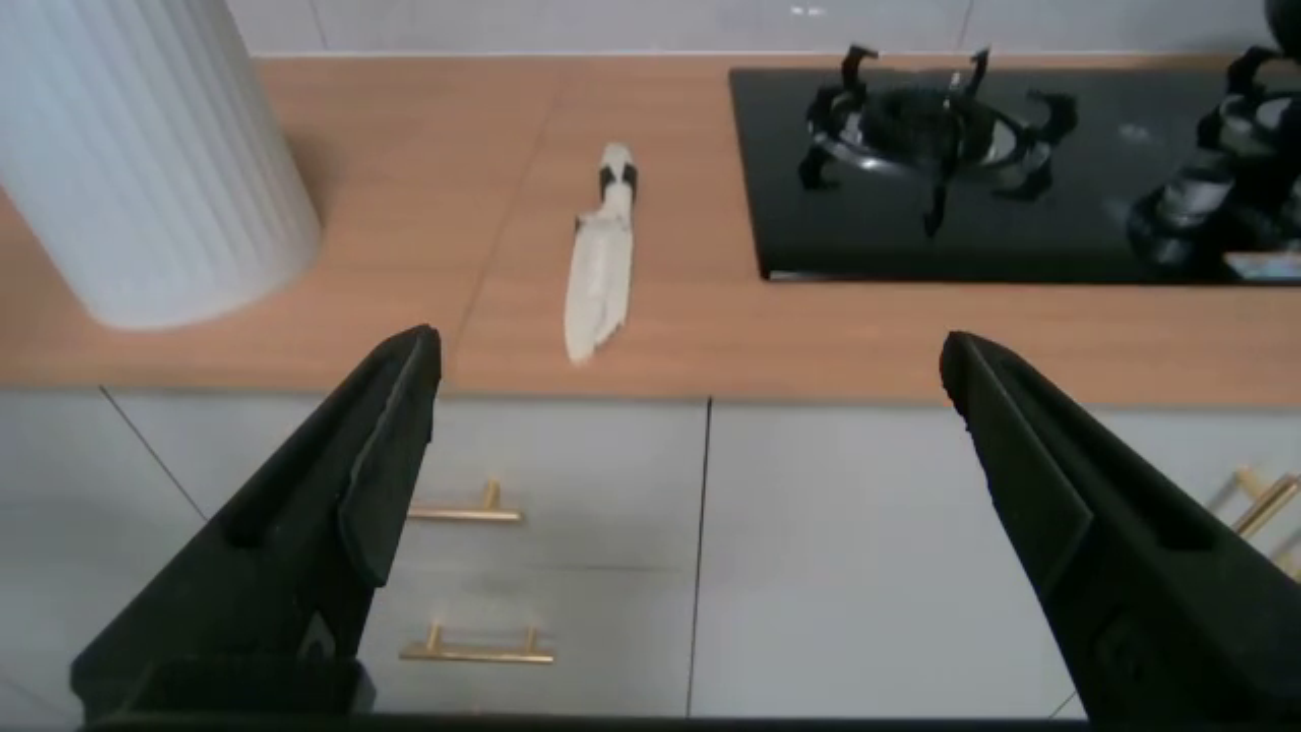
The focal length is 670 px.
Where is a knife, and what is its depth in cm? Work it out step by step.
Position in the image: (600, 285)
Endpoints: (573, 250), (631, 257)
Span in the image = √((631 − 573)² + (257 − 250)²) = 58 px
Physical span ≈ 4.0 cm
Depth = focal length × physical span / span in the image = 670 × 4.0 / 58 = 46.2 cm
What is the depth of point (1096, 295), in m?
0.438
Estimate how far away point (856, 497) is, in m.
0.503
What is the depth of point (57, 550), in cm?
59.1
